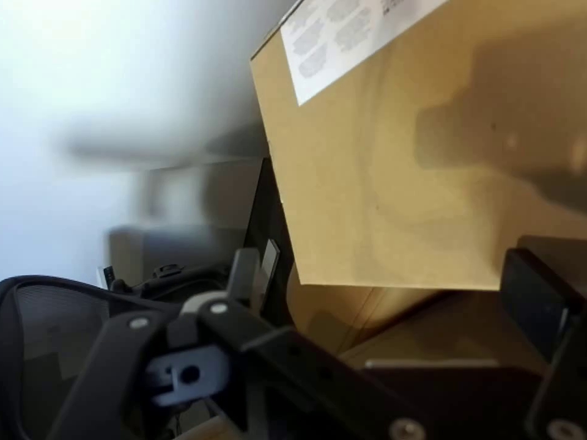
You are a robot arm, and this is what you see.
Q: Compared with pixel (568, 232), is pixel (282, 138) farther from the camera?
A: Yes
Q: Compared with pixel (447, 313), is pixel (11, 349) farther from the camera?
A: Yes
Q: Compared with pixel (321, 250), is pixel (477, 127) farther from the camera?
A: No
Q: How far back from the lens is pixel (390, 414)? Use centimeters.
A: 7.2 cm
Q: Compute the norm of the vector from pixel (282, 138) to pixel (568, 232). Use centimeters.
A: 19.0 cm
